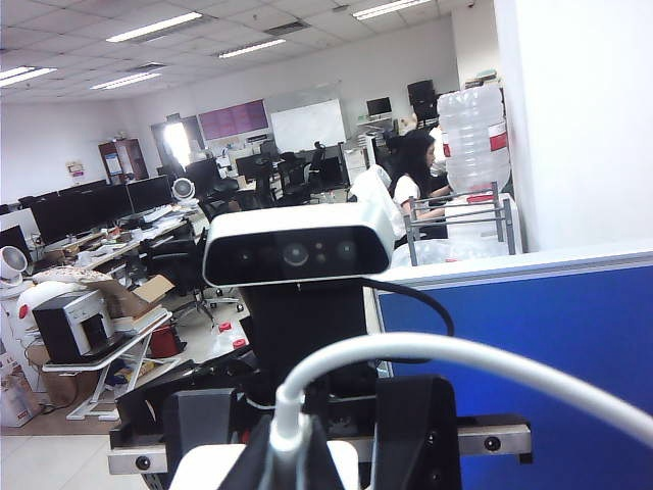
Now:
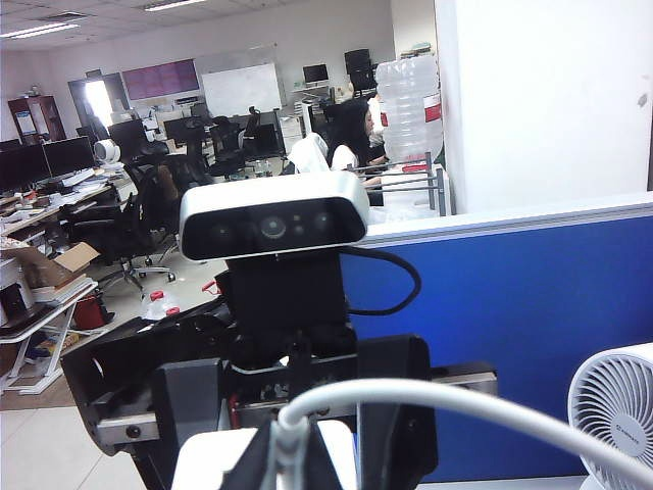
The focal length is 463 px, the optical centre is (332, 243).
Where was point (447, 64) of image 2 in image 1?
[512, 92]
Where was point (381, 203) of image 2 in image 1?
[444, 235]
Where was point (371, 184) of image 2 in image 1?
[434, 216]
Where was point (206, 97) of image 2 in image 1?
[275, 134]
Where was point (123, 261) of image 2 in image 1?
[196, 292]
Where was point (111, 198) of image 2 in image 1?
[187, 232]
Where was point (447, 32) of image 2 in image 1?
[511, 60]
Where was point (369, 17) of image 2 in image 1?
[433, 49]
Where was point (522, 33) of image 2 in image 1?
[593, 56]
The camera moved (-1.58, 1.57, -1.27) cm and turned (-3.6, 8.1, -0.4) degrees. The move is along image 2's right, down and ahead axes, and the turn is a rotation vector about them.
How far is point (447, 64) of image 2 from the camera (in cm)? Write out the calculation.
Same point in image 1: (512, 92)
Lens distortion: small
Corrected for the turn = (512, 92) rotated by (3.6, -8.1, 0.4) degrees = (444, 68)
Disparity in y = 68 − 64 = 4 px, too small to triangulate
Estimated depth ≈ 163.1 cm
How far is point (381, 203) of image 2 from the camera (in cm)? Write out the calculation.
Same point in image 1: (444, 235)
Lens distortion: small
Corrected for the turn = (444, 235) rotated by (3.6, -8.1, 0.4) degrees = (377, 207)
Disparity in x = 377 − 381 = -4 px, too small to triangulate
Estimated depth ≈ 197.5 cm
